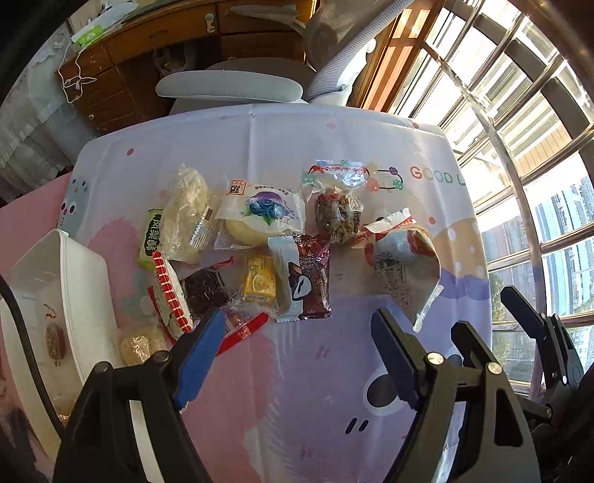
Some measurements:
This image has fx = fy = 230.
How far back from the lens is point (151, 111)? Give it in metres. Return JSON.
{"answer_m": 0.916}
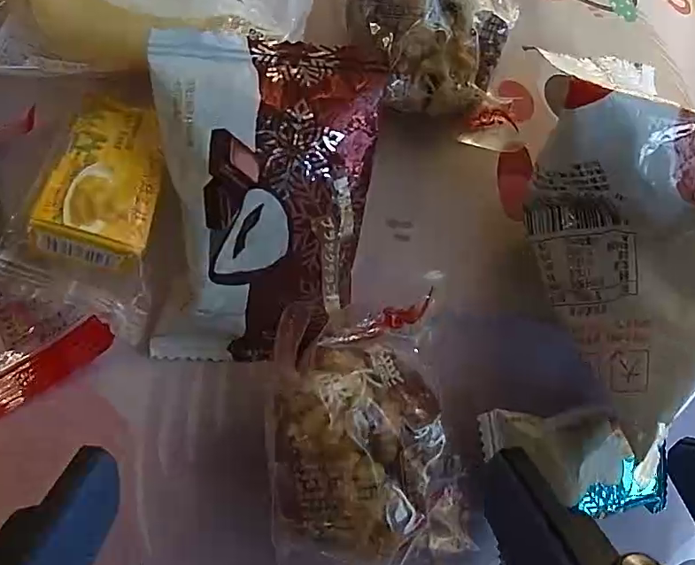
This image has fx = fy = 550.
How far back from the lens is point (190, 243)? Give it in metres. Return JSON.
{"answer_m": 0.119}
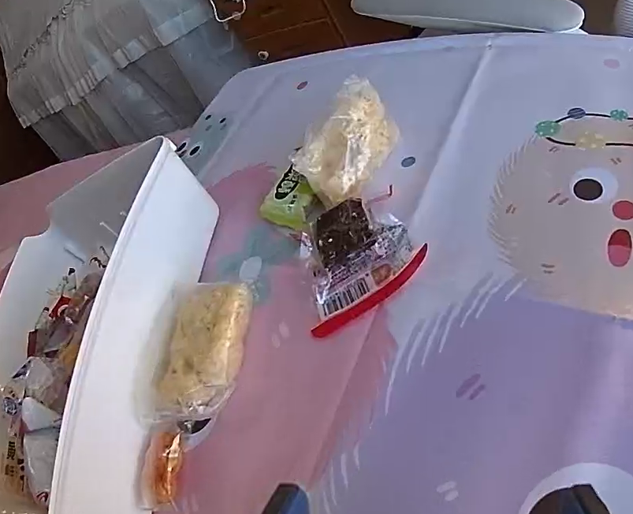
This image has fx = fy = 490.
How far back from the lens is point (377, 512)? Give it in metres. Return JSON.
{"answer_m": 0.213}
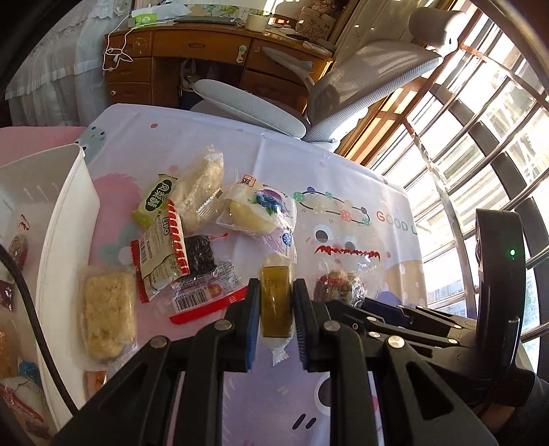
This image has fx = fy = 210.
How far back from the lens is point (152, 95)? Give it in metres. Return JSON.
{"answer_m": 0.842}
